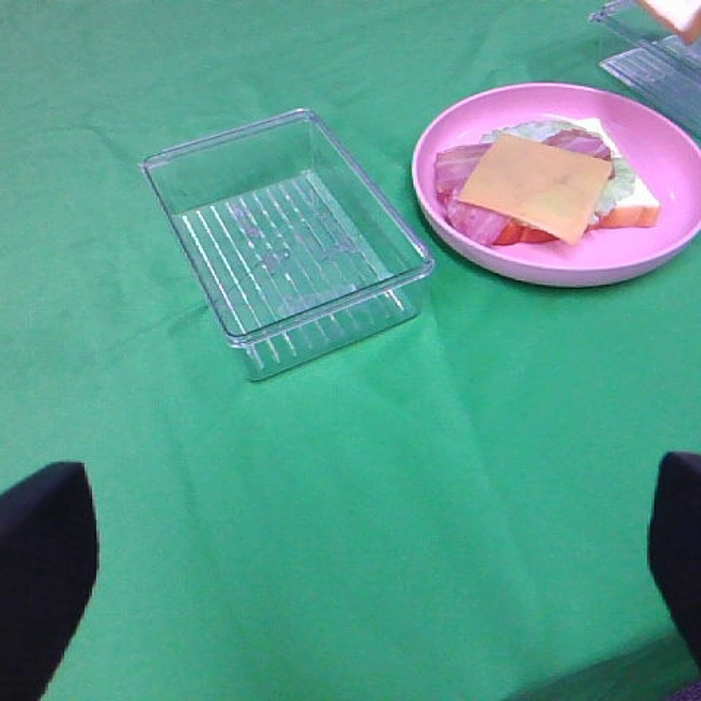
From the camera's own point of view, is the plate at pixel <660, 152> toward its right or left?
right
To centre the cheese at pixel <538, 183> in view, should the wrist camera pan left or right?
right
